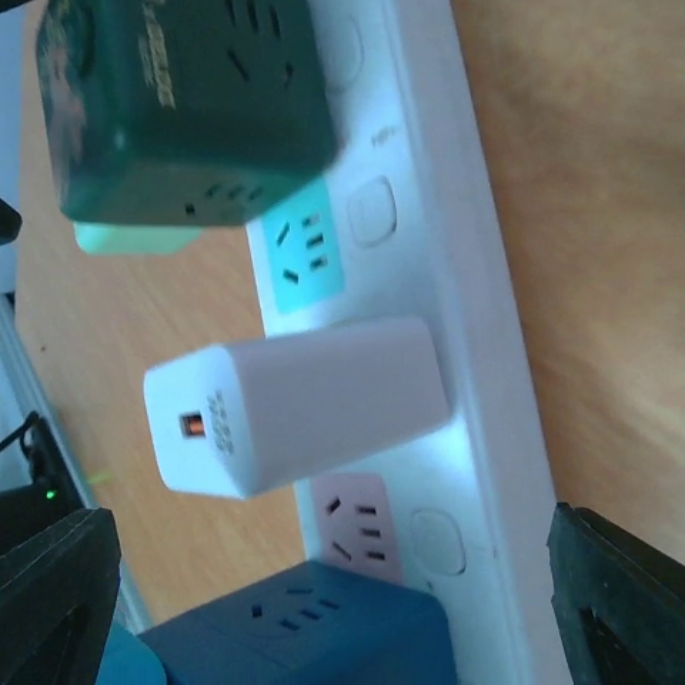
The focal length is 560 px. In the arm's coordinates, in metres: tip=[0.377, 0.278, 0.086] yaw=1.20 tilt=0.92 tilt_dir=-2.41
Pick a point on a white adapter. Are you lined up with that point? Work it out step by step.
White adapter: at (253, 417)
Where the gripper would land if it went straight down: (510, 470)
Gap right in the image ≈ -0.016 m
Gap up in the image ≈ 0.019 m
Image right, in the arm's axes = (cos(yaw), sin(yaw)) = (cos(1.20), sin(1.20)) = (0.362, 0.932)
Image up, in the arm's axes = (-sin(yaw), cos(yaw)) = (-0.932, 0.362)
Move = gap right × image right + gap up × image up = -0.016 × (0.362, 0.932) + 0.019 × (-0.932, 0.362) = (-0.024, -0.008) m
Goal = tip + move = (0.377, 0.278) + (-0.024, -0.008) = (0.353, 0.270) m
Length of the move = √((-0.024)² + (-0.008)²) = 0.025 m
Lined up (within 0.02 m)? 0.025 ≥ 0.02, so no
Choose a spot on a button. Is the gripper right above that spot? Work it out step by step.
Button: at (434, 528)
Where the gripper would land if it went straight down: (510, 470)
Gap right in the image ≈ -0.015 m
Gap up in the image ≈ -0.017 m
Image right, in the arm's axes = (cos(yaw), sin(yaw)) = (cos(1.20), sin(1.20)) = (0.362, 0.932)
Image up, in the arm's axes = (-sin(yaw), cos(yaw)) = (-0.932, 0.362)
Move = gap right × image right + gap up × image up = -0.015 × (0.362, 0.932) + (-0.017) × (-0.932, 0.362) = (0.010, -0.020) m
Goal = tip + move = (0.377, 0.278) + (0.010, -0.020) = (0.387, 0.258) m
Length of the move = √(0.010² + (-0.020)²) = 0.022 m
Lined up (within 0.02 m)? 0.022 ≥ 0.02, so no
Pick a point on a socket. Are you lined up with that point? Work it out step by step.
Socket: at (414, 221)
Where the gripper would land if it went straight down: (510, 470)
Gap right in the image ≈ -0.020 m
Gap up in the image ≈ 0.058 m
Image right, in the arm's axes = (cos(yaw), sin(yaw)) = (cos(1.20), sin(1.20)) = (0.362, 0.932)
Image up, in the arm's axes = (-sin(yaw), cos(yaw)) = (-0.932, 0.362)
Move = gap right × image right + gap up × image up = -0.020 × (0.362, 0.932) + 0.058 × (-0.932, 0.362) = (-0.061, 0.002) m
Goal = tip + move = (0.377, 0.278) + (-0.061, 0.002) = (0.316, 0.280) m
Length of the move = √((-0.061)² + 0.002²) = 0.061 m
Lined up (within 0.02 m)? 0.061 ≥ 0.02, so no
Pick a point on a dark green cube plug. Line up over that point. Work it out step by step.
Dark green cube plug: at (186, 106)
Where the gripper would land if it went straight down: (510, 470)
Gap right in the image ≈ -0.047 m
Gap up in the image ≈ 0.082 m
Image right, in the arm's axes = (cos(yaw), sin(yaw)) = (cos(1.20), sin(1.20)) = (0.362, 0.932)
Image up, in the arm's axes = (-sin(yaw), cos(yaw)) = (-0.932, 0.362)
Move = gap right × image right + gap up × image up = -0.047 × (0.362, 0.932) + 0.082 × (-0.932, 0.362) = (-0.093, -0.014) m
Goal = tip + move = (0.377, 0.278) + (-0.093, -0.014) = (0.284, 0.264) m
Length of the move = √((-0.093)² + (-0.014)²) = 0.094 m
Lined up before moving (within 0.02 m)? 0.094 ≥ 0.02, so no
